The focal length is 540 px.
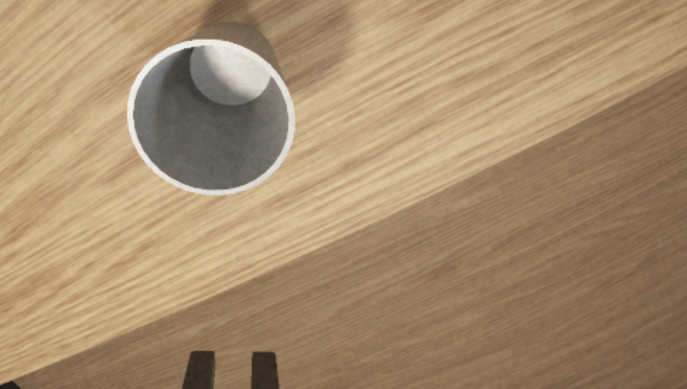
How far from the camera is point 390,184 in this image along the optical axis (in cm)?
39.6

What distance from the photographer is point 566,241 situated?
1.43m

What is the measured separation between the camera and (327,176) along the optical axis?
0.39 m

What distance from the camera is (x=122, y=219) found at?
1.299 ft

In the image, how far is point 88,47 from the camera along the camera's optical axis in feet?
1.06

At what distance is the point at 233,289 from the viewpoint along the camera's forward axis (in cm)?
144.1

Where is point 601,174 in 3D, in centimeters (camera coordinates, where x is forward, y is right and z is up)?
(133.0, 69.0, 5.3)

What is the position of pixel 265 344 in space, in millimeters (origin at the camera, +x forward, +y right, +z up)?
(1560, -230, -450)

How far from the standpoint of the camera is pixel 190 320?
149.4cm

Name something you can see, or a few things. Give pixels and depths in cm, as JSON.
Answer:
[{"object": "cup", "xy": [212, 111], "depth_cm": 33.9}]

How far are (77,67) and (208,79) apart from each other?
94 mm

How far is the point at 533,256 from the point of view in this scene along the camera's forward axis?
145.3cm
